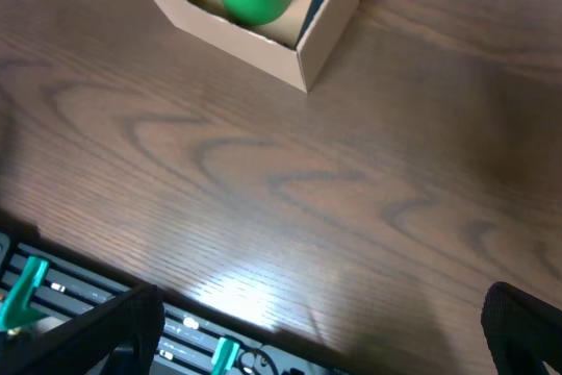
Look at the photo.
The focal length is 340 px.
**Does the hand have to go higher or lower in its camera image to point at the box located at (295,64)?**
up

**How far must I translate sideways so my jaws align with the box? [cm]**
left: 2.8

**how far ahead along the gripper direction is the box
[cm]**
29.2

